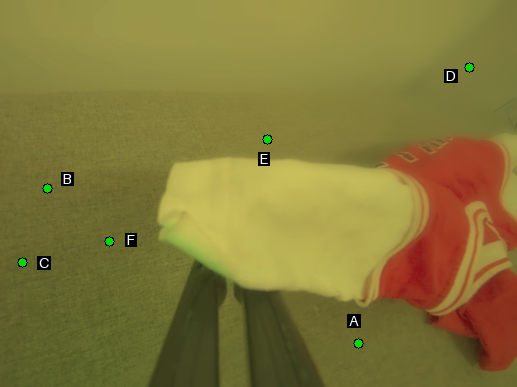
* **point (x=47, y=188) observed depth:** 17 centimeters.
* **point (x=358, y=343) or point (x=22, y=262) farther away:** Point (x=358, y=343).
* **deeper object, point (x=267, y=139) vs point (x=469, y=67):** Point (x=469, y=67).
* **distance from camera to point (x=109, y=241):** 17 centimeters.
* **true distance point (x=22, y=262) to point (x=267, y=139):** 22 centimeters.
